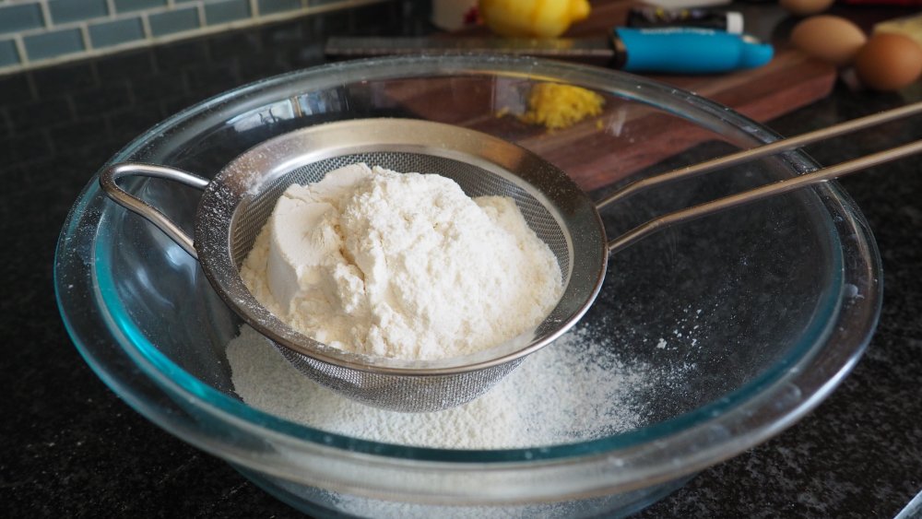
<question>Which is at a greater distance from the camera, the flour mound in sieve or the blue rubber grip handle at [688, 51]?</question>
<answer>the blue rubber grip handle</answer>
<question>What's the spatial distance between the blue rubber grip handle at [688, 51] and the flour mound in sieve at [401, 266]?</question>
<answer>roughly 32.3 centimeters</answer>
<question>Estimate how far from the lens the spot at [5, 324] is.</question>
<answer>roughly 50.0 centimeters</answer>
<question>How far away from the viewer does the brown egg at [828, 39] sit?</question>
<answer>roughly 71.6 centimeters</answer>
